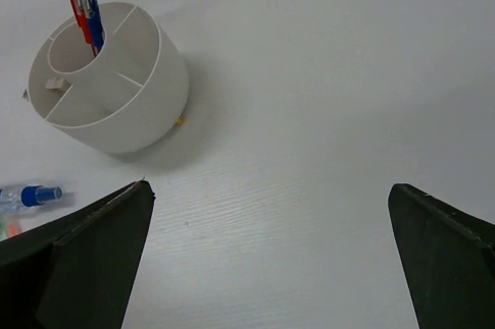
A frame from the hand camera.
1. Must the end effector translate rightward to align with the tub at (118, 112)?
no
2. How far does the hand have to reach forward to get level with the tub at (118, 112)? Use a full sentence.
In the gripper's forward direction, the gap from the tips to the tub at (118, 112) measures 0.170 m.
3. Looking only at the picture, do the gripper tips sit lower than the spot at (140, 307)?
No.
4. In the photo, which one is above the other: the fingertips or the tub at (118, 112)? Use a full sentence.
The tub at (118, 112) appears above the fingertips in the photo.
